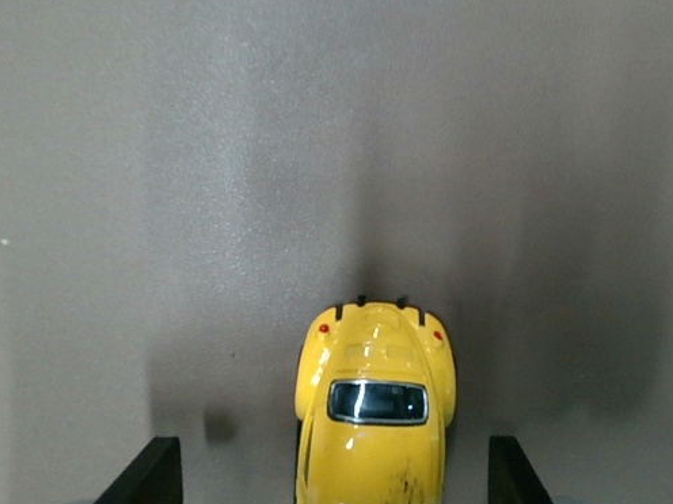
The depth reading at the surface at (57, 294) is 16.6 centimeters.
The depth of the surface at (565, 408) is 16.4 centimeters.
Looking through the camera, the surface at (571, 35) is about 14.8 centimeters away.
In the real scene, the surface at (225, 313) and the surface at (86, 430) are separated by 6.0 centimeters, point to point.
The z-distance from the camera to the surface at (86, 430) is 17.2 centimeters.
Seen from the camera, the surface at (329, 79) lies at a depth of 15.3 centimeters.
